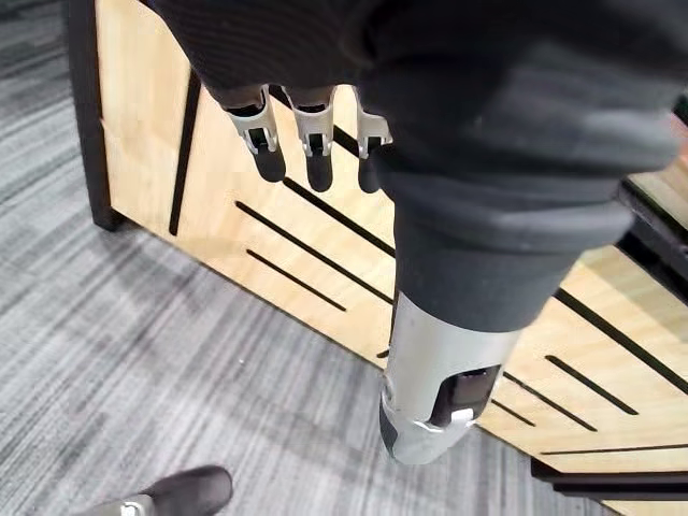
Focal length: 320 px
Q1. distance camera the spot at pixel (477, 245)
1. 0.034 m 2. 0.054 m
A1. 2.

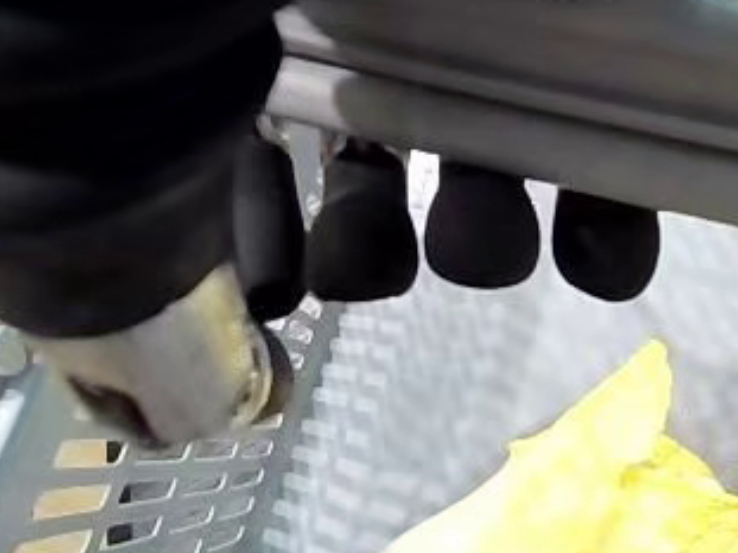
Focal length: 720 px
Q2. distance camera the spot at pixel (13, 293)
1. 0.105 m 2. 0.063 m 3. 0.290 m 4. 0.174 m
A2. 2.

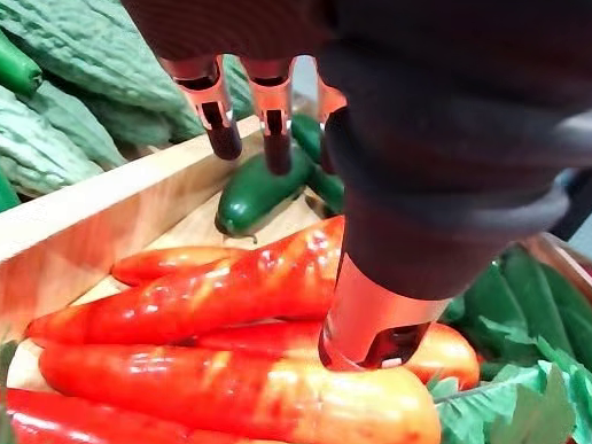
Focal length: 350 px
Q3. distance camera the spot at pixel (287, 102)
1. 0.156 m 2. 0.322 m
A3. 1.

